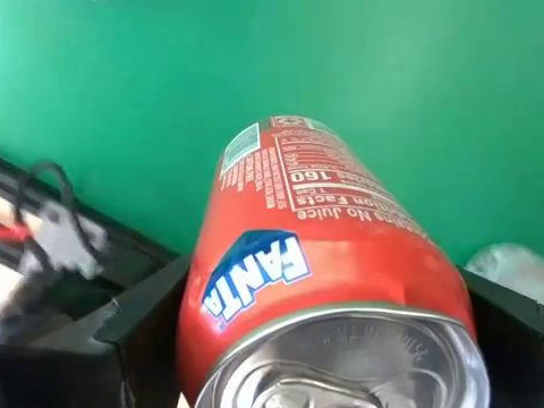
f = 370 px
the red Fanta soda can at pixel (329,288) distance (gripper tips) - 2 inches.
